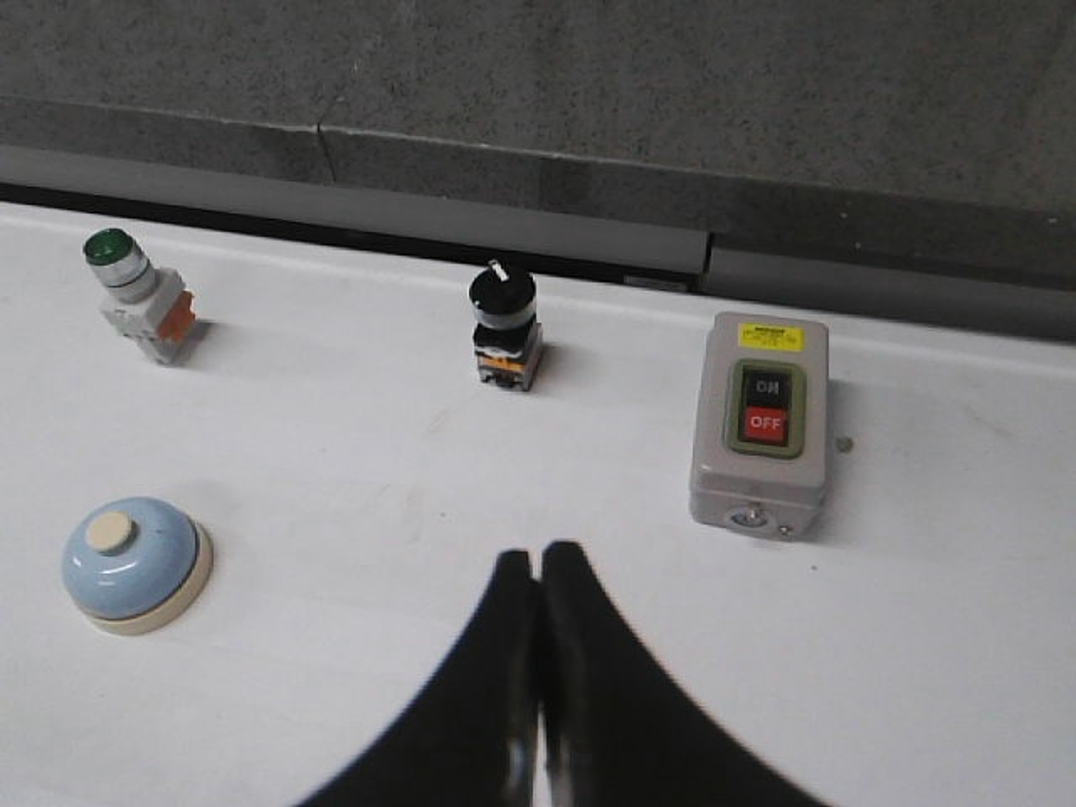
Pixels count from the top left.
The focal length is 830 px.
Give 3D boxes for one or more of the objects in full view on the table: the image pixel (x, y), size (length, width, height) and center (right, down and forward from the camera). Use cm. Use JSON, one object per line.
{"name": "blue round button", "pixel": [126, 557], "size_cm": [5.6, 4.6, 4.3], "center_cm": [-18.4, 7.5, 38.6]}
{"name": "gray switch box", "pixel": [760, 454], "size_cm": [9.8, 5.8, 5.4], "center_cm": [10.7, 1.2, 41.2]}
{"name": "black rotary switch", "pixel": [506, 337], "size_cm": [3.4, 3.1, 6.7], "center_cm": [-1.6, -3.6, 44.5]}

